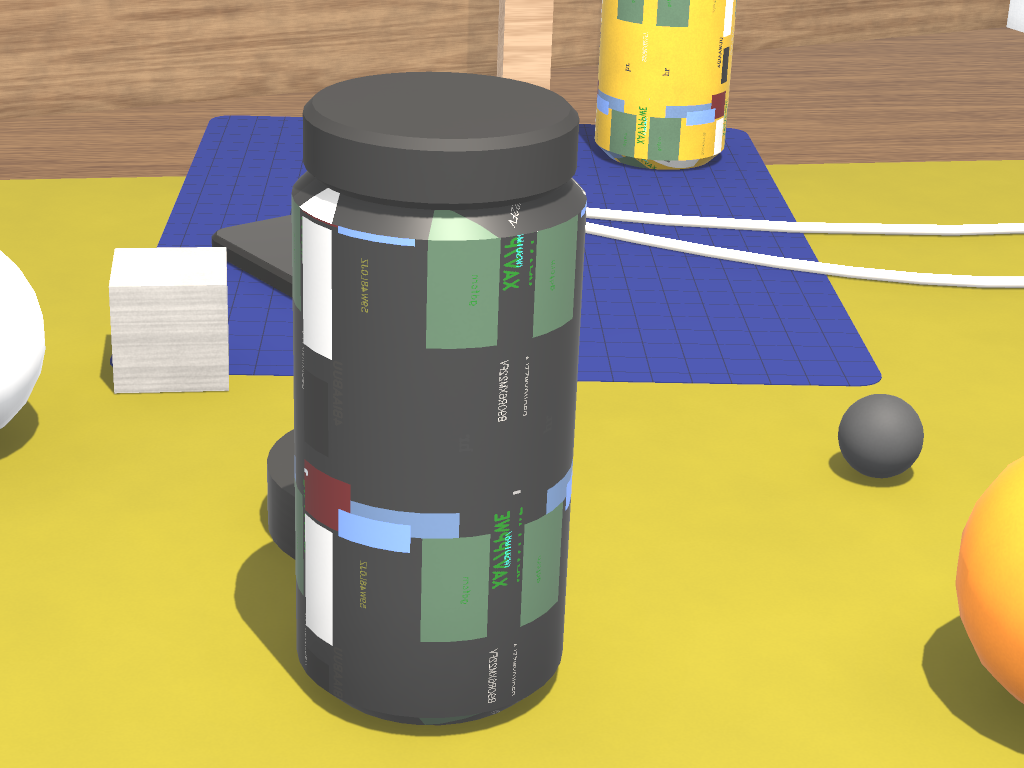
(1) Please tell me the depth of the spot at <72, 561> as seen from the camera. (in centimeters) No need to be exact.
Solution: 50 cm
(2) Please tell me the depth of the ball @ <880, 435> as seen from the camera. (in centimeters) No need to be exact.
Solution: 55 cm
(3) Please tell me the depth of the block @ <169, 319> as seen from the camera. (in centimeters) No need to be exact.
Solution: 59 cm
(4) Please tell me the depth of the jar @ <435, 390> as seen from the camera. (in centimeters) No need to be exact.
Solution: 39 cm
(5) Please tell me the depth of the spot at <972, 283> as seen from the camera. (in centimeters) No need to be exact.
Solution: 72 cm
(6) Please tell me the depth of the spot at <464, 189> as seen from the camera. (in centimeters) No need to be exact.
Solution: 38 cm
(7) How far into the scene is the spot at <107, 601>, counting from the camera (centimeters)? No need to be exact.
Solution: 48 cm
